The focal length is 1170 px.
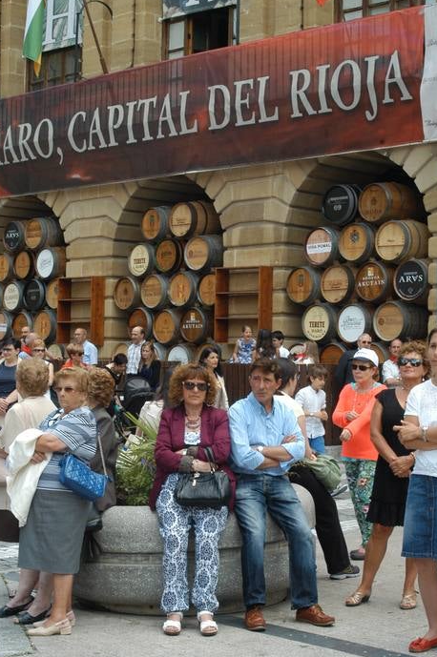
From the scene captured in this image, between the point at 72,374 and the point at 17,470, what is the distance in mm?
664

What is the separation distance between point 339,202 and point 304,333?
2465mm

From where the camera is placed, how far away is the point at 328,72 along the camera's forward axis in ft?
66.4

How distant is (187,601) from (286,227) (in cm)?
1530

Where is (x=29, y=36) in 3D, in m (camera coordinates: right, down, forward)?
(-3.91, -6.02, 24.24)

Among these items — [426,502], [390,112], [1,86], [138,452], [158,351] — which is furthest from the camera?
[1,86]

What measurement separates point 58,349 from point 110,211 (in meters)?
3.45

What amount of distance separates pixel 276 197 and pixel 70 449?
1540cm

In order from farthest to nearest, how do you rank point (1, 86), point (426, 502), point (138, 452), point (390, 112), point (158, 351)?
point (1, 86) → point (158, 351) → point (390, 112) → point (138, 452) → point (426, 502)

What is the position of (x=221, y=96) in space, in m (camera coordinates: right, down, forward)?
(0.06, -4.40, 22.26)

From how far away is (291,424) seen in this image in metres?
7.40

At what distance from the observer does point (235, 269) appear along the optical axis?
22.5 m

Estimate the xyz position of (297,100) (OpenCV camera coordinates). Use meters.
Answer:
(1.40, -4.05, 20.82)

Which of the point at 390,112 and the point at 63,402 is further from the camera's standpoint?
the point at 390,112

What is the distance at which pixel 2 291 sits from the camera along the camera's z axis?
94.8 ft

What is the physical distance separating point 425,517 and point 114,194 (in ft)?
64.7

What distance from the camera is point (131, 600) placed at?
23.8 ft

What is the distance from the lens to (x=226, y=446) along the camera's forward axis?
7.14 metres

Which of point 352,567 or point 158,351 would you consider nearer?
point 352,567

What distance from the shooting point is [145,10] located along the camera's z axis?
25.1m

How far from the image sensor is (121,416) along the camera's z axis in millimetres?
13504

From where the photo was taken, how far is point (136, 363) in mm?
21568

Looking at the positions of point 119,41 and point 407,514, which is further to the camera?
point 119,41
